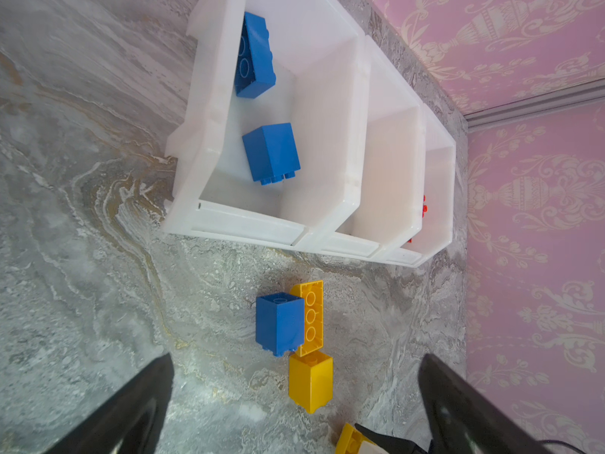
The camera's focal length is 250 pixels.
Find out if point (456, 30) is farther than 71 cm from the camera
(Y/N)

N.

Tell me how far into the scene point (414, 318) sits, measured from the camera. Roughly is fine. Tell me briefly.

In camera coordinates, point (414, 318) has a depth of 46 cm.

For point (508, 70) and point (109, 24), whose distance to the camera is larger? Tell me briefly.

Comparing point (109, 24) and point (508, 70), the more distant object is point (508, 70).

